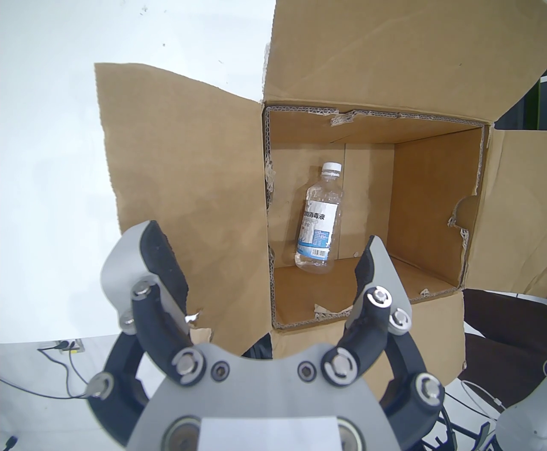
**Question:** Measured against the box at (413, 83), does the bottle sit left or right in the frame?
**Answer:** Left.

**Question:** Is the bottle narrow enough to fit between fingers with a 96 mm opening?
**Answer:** Yes.

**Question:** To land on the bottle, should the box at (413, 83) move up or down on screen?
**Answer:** Down.

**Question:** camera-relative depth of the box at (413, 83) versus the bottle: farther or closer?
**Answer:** Closer.

